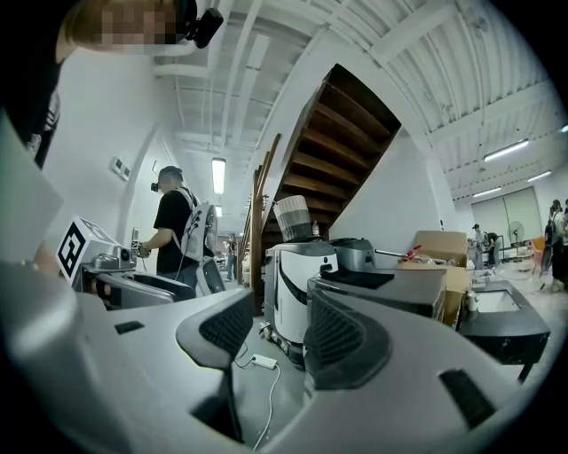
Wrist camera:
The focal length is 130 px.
[request] How far back from the spot at pixel x=318, y=103 is the spot at pixel x=374, y=265 along the optical axis in m?
[reply] 0.47
[request] Report the depth value at the spot at pixel x=262, y=223. Give it in m.
[reply] 2.03
[request] What is the depth value of the spot at pixel x=313, y=202 in m?
[reply] 1.93
[request] Could you estimate how far the spot at pixel x=340, y=248 is from the camera in m?
[reply] 1.51
